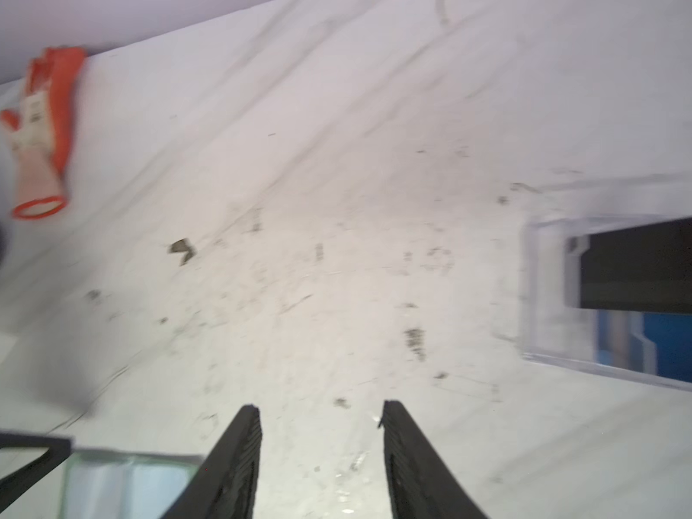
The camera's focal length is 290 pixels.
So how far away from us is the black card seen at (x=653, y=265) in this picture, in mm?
207 millimetres
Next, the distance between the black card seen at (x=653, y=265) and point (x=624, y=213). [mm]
78 millimetres
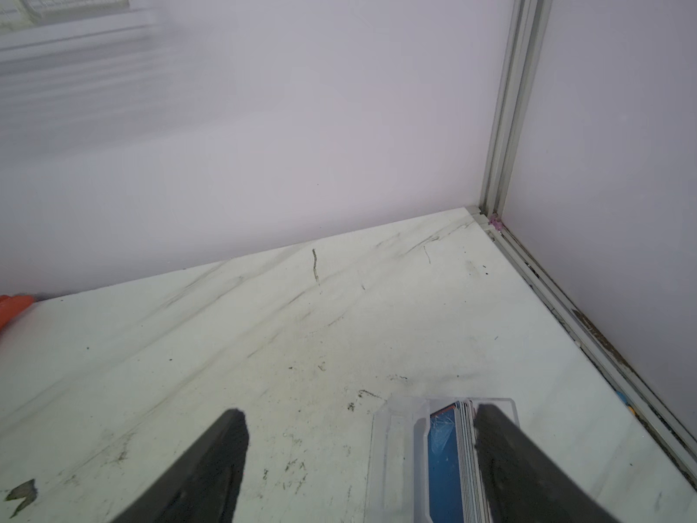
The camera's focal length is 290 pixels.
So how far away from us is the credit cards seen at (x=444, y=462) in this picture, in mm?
225 millimetres
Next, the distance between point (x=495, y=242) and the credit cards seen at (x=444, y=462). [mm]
347 millimetres
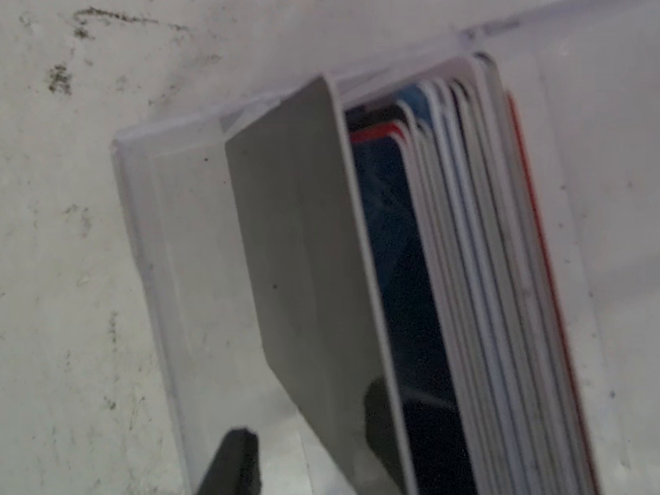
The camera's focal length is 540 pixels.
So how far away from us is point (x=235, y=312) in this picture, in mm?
149 millimetres
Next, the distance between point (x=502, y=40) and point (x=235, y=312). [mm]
96 millimetres
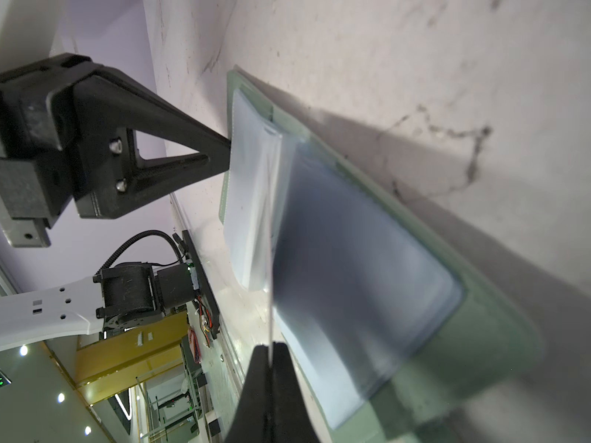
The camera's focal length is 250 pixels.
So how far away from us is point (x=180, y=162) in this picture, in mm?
151 millimetres
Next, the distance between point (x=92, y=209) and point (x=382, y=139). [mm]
145 millimetres
